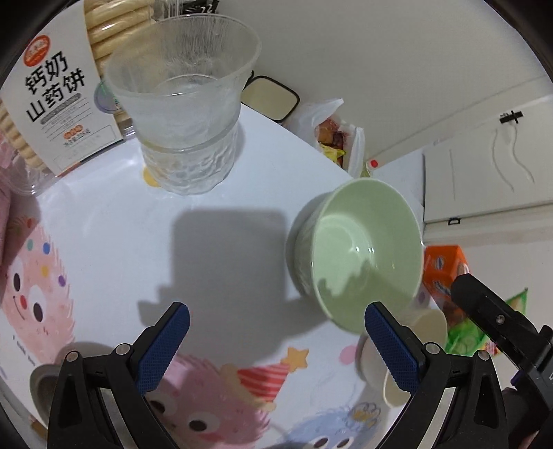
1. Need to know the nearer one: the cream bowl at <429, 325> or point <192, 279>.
point <192, 279>
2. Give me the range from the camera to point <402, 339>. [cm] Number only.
7.0
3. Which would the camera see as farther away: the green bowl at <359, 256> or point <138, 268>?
green bowl at <359, 256>
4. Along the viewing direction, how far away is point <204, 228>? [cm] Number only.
16.4
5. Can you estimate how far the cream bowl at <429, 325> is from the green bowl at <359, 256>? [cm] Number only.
12.7
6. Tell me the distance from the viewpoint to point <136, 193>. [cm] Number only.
14.7
